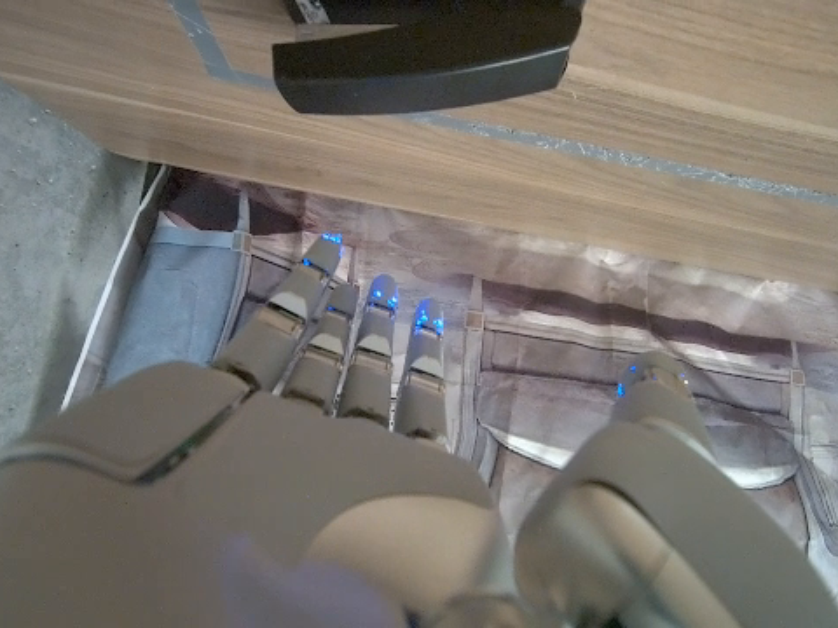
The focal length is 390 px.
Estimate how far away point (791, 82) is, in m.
0.22
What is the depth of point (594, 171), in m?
0.36
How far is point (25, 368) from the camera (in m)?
0.45
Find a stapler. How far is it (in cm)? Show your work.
Location: (421, 61)
Edge pixels: (273, 57), (568, 57)
Size in pixels = 568 - 273 = 295 px
Actual size: about 14.1 cm
Distance from the camera = focal length * actual size / size in pixels = 390 * 14.1 / 295 = 18.6 cm
